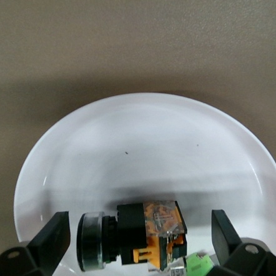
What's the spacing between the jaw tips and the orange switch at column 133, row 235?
Approximately 1.8 cm
